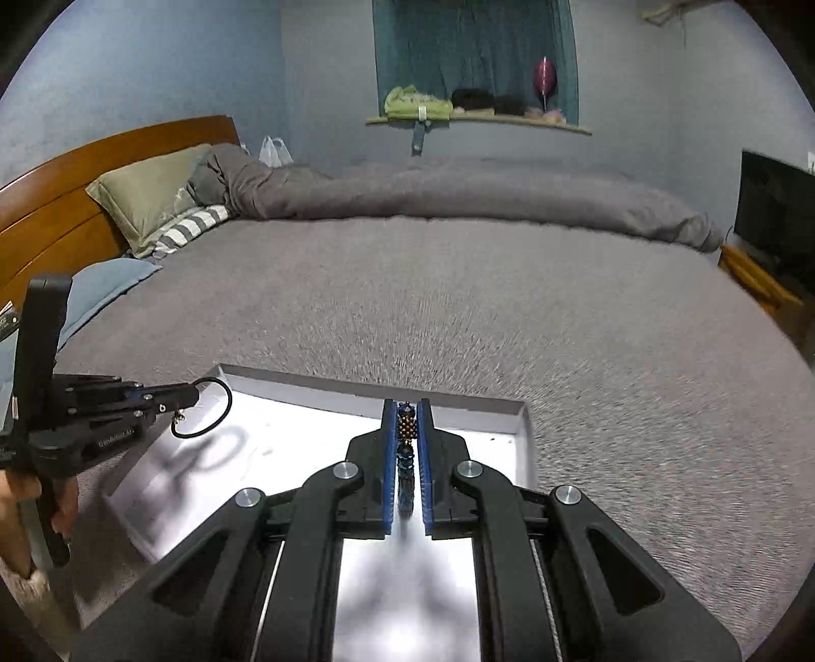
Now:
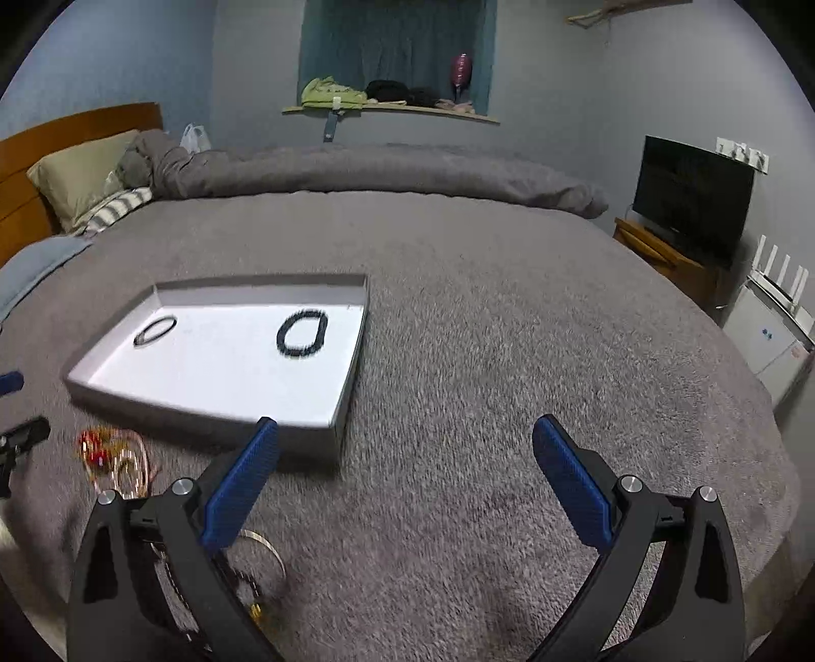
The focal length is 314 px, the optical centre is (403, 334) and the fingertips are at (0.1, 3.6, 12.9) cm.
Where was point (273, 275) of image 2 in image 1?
[387, 386]
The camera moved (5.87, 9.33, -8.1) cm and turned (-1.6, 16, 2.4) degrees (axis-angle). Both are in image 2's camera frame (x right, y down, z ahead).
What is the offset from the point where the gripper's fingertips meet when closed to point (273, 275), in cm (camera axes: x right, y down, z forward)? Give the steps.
Match in image 1: (387, 386)
Lens distortion: small
With the camera's turn undone = (387, 386) rotated by (1.6, -16, -2.4) degrees = (298, 382)
Disparity in y = 382 − 275 = 107 px
Pixels from centre = 382 − 334 = 48 px
Depth = (focal length × move down − pixels from centre × move ahead) / disparity = (314 × 9.33 − 48 × (-8.1)) / 107 = (2929.62 − (-388.8)) / 107 = 3318.42 / 107 = 31.0 cm
Right of the camera ≈ -13.8 cm
Down from the camera ≈ -6.3 cm
Offset = (right, down, depth) − fingertips = (-13.8, -6.3, 31.0) − (0.1, 3.6, 12.9) = (-13.9, -9.9, 18.1) cm
Between the fingers? no
